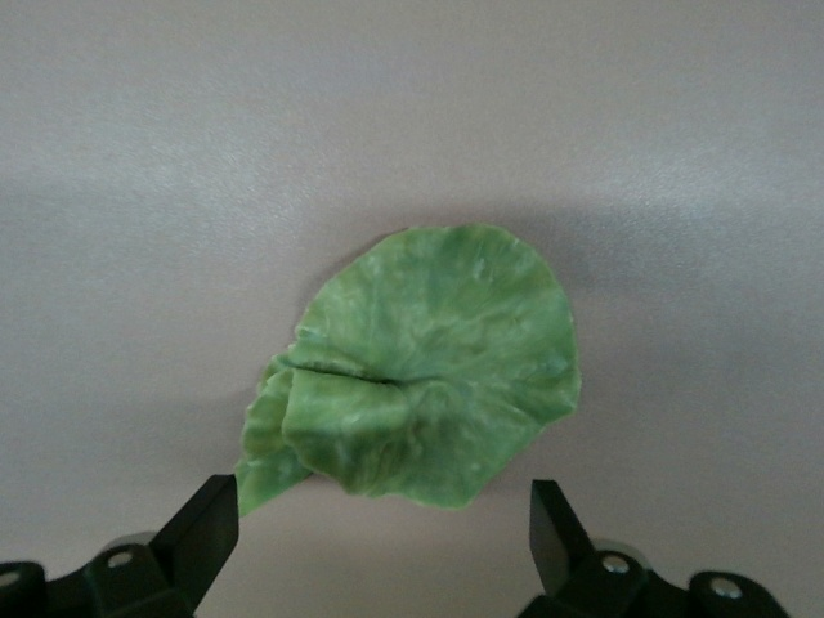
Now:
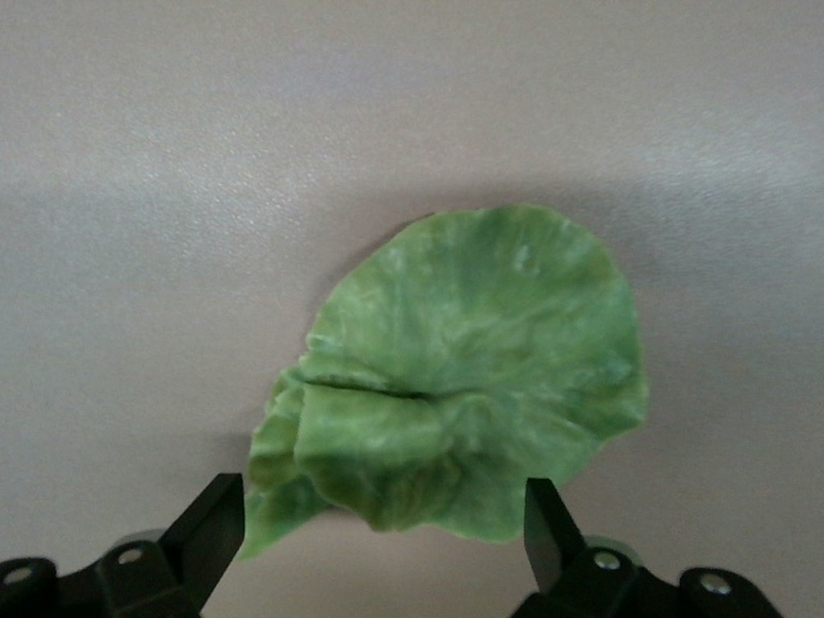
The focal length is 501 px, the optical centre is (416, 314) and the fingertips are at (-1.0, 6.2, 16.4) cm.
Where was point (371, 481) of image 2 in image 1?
[347, 452]
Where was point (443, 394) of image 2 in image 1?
[410, 380]
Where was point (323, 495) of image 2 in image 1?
[305, 463]
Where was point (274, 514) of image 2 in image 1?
[262, 480]
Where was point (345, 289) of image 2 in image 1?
[331, 288]
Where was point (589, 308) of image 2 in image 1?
[533, 313]
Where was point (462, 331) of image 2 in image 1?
[428, 328]
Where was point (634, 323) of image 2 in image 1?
[570, 327]
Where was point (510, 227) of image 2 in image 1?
[470, 243]
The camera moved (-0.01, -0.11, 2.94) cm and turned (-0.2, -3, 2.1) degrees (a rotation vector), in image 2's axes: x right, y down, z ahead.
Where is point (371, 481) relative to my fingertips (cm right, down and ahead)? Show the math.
In image 1: (347, 452)
Lens distortion: small
With the camera's turn undone = (347, 452) rotated by (0.2, 3, -2.1) degrees = (379, 451)
Parallax in y = 451 - 481 = -30 px
Pixels from centre = 451 - 314 = 137 px
Depth = (focal length × move down - pixels from centre × move ahead) / parallax = (501 × (-0.11) - 137 × 2.94) / (-30) = (-55.11 - 402.78) / (-30) = -457.89 / (-30) = 15.3 cm
Right of the camera = (x - centre x) × depth / focal length = (371 - 416) × 15.3 / 501 = -1.4 cm
Down from the camera = (y - centre y) × depth / focal length = (481 - 314) × 15.3 / 501 = 5.1 cm
From the fingertips = (right, down, depth) - fingertips = (-1.4, 5.1, 15.3) - (-1.0, 6.2, 16.4) = (-0.4, -1.1, -1.1) cm
Would closing now pinch that exact spot? maybe
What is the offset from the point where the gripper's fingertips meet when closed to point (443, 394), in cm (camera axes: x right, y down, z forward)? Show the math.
In image 1: (410, 380)
Lens distortion: small
With the camera's turn undone = (410, 380) rotated by (0.2, 3, -2.1) degrees = (439, 378)
Parallax in y = 378 - 394 = -16 px
Pixels from centre = 378 - 314 = 64 px
Depth = (focal length × move down - pixels from centre × move ahead) / parallax = (501 × (-0.11) - 64 × 2.94) / (-16) = (-55.11 - 188.16) / (-16) = -243.27 / (-16) = 15.2 cm
Right of the camera = (x - centre x) × depth / focal length = (443 - 416) × 15.2 / 501 = 0.8 cm
Down from the camera = (y - centre y) × depth / focal length = (394 - 314) × 15.2 / 501 = 2.4 cm
From the fingertips = (right, down, depth) - fingertips = (0.8, 2.4, 15.2) - (-1.0, 6.2, 16.4) = (1.8, -3.8, -1.2) cm
Would closing now pinch that exact spot? no
